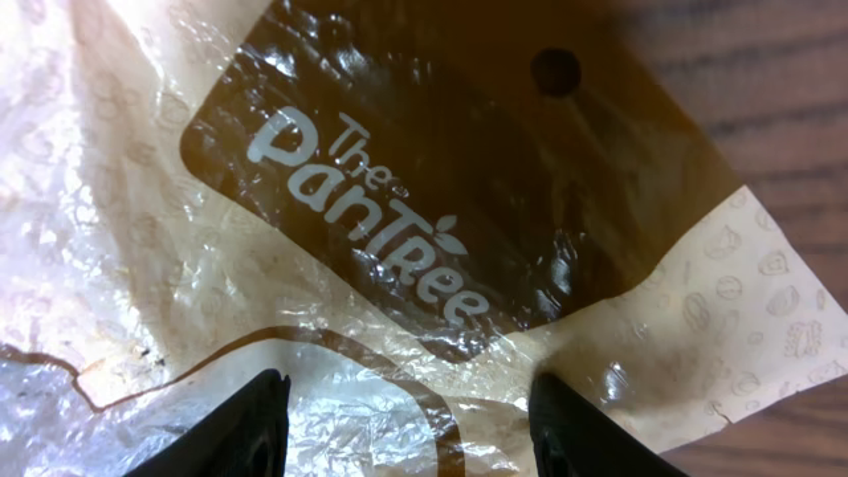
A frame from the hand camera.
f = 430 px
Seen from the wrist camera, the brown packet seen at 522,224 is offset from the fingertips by 0.8in right.
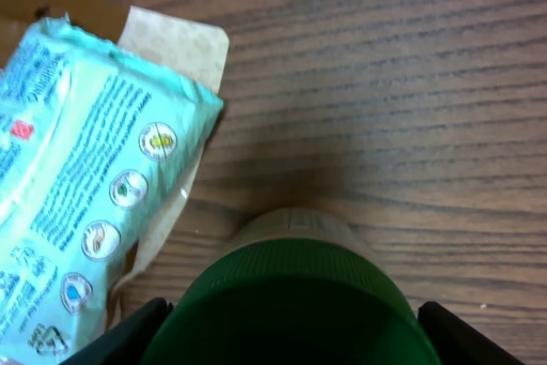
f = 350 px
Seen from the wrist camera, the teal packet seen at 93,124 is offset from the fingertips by 2.9in left.
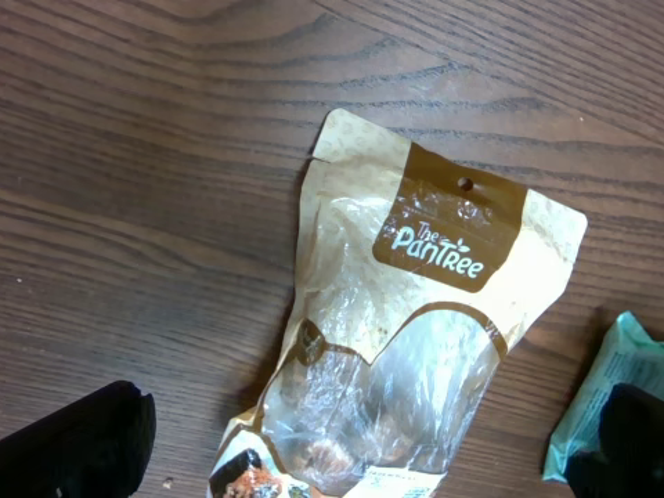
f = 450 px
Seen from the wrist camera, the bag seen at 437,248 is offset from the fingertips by 1.5in right.
